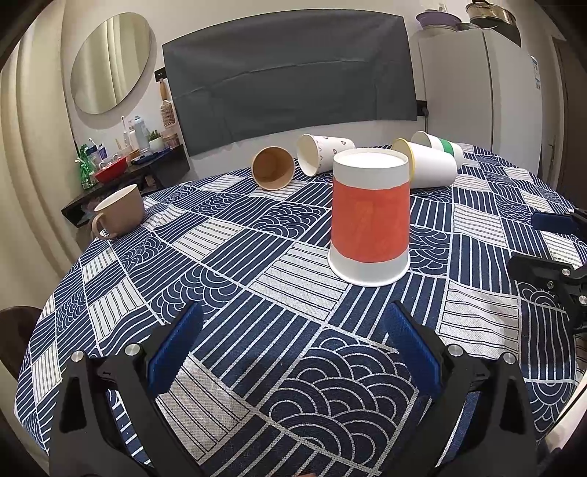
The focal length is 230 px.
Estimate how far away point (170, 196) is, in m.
0.45
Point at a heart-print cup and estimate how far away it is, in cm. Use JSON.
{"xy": [323, 152], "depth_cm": 34.5}
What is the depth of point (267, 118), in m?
0.89
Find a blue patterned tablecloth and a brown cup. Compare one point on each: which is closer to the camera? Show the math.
Blue patterned tablecloth: pixel (235, 294), depth ≈ 18.3 cm
Brown cup: pixel (273, 173), depth ≈ 37.6 cm
Depths: 18.3 < 37.6
Closer to the camera: blue patterned tablecloth
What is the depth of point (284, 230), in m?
0.25
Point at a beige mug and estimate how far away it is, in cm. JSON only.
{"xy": [119, 211], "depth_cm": 30.1}
